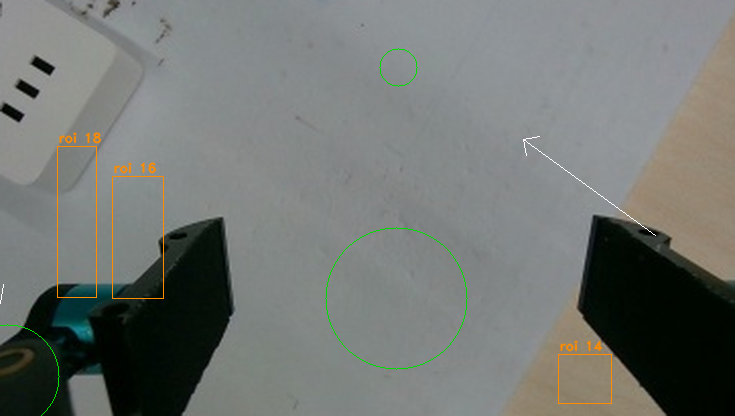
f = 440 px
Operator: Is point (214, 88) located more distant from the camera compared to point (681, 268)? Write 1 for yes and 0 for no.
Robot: 1
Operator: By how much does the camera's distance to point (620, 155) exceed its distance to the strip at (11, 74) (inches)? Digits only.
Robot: 1.5
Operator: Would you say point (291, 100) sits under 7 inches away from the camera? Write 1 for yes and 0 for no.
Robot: 0
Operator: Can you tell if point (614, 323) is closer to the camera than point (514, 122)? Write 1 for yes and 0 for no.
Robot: 1
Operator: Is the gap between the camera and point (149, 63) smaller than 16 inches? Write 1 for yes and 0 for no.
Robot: 1
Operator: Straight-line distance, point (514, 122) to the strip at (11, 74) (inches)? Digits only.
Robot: 10.4
